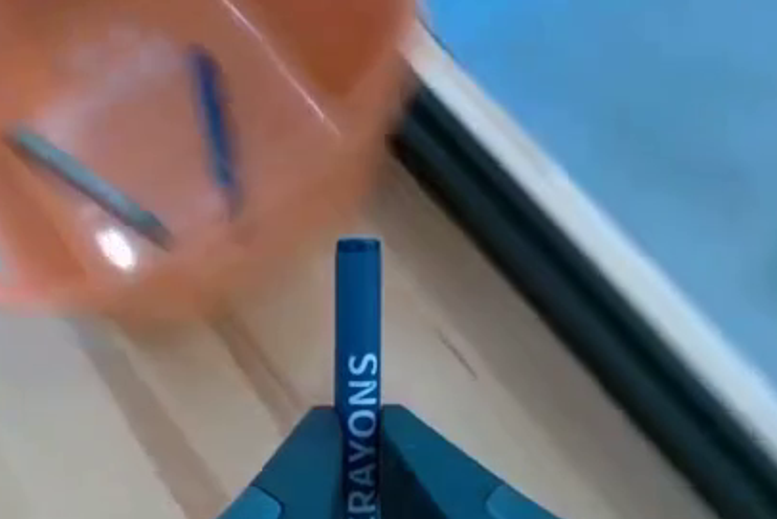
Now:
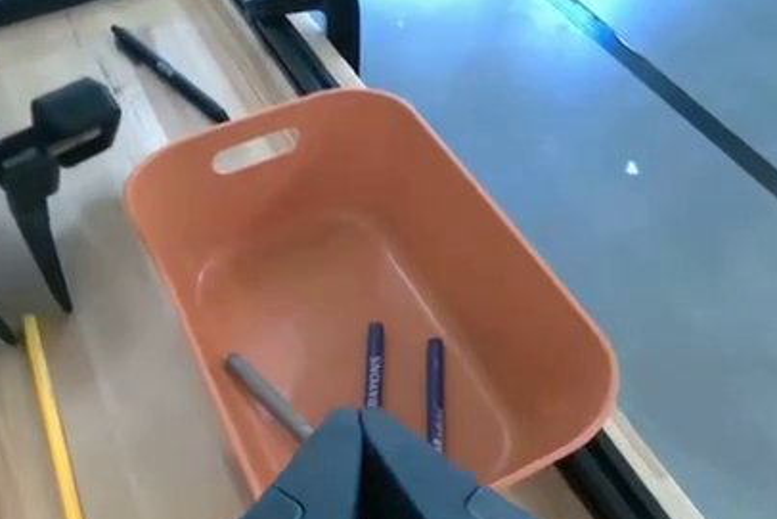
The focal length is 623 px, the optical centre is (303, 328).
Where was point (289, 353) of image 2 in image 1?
[86, 114]
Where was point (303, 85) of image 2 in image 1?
out of view
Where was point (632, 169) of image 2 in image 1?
out of view
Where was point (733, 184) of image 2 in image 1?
out of view
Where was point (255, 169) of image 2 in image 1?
out of view
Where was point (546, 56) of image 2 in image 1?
out of view
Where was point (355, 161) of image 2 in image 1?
out of view
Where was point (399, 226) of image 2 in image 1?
out of view
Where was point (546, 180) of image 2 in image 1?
out of view
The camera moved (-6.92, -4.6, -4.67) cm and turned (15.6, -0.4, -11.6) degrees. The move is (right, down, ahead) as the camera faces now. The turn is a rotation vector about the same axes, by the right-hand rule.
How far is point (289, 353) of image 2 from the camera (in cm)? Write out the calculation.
In image 1: (86, 114)
Lens distortion: small
Corrected for the turn = (86, 114) rotated by (-15.6, 0.4, 11.6) degrees = (132, 255)
Parallax in x = 132 - 289 = -157 px
Pixels from centre = 132 - 303 = -171 px
Depth = (focal length · move right - pixels from centre · move ahead) / parallax = (623 · (-6.92) - (-171) · (-4.67)) / (-157) = (-4311.16 - 798.57) / (-157) = -5109.73 / (-157) = 32.5 cm
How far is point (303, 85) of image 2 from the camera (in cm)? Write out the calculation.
In image 1: out of view, so can't triangulate
Estimated depth ≈ 41.9 cm
